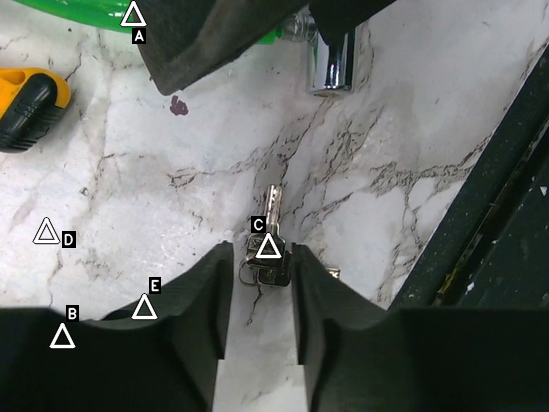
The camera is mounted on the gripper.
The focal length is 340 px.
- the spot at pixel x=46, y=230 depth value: 16.1 cm
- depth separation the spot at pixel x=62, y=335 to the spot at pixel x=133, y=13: 3.0 cm
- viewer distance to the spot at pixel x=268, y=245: 16.3 cm
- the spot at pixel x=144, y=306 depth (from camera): 7.9 cm
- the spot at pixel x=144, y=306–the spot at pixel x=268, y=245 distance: 8.9 cm
